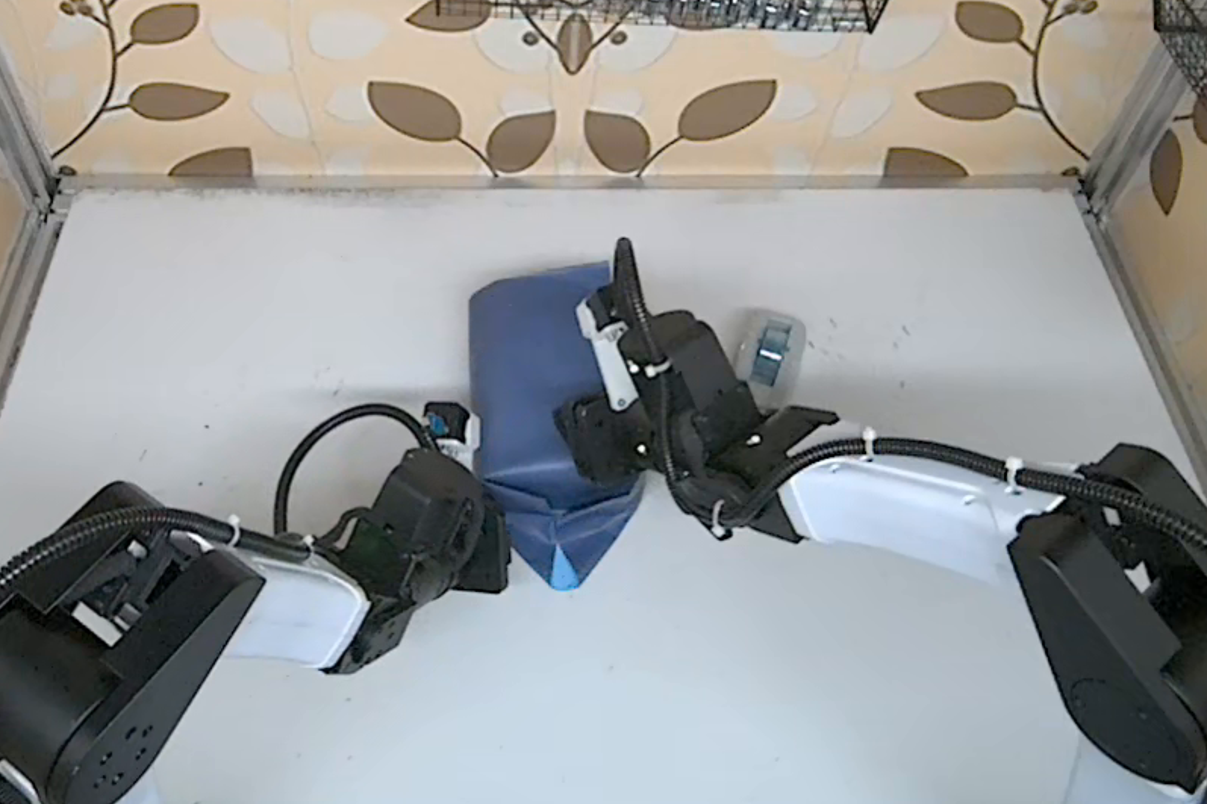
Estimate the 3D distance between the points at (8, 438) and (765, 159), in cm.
83.4
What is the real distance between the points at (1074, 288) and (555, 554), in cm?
62.3
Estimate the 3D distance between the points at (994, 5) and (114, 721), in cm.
100.5
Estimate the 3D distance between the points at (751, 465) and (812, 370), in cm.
41.9
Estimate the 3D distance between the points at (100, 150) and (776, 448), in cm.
86.6
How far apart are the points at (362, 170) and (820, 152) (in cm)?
51.0
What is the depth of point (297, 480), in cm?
86.7
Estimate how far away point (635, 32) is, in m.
1.119
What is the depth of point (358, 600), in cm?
68.2
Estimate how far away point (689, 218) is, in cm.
121.8
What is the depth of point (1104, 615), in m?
0.488
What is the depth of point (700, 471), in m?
0.718
